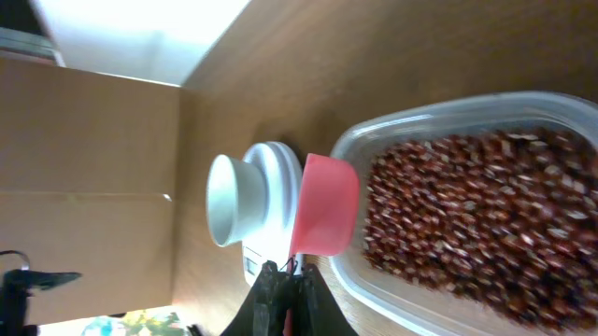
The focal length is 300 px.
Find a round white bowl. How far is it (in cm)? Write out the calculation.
Location: (237, 181)
Endpoints: (236, 160), (236, 241)
Apparent span = 241 - 160 = 81 px
Real span: about 10.0 cm
Distance = focal length * real span / apparent span = 300 * 10.0 / 81 = 37.0 cm
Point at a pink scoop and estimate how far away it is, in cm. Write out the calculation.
Location: (329, 195)
Endpoints: (298, 203), (356, 213)
Apparent span = sqrt((356 - 298)^2 + (213 - 203)^2) = 59 px
Real span: about 2.4 cm
Distance = focal length * real span / apparent span = 300 * 2.4 / 59 = 12.2 cm
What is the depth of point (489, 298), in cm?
15.7
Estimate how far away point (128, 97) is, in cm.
106.3
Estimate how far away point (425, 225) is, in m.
0.19
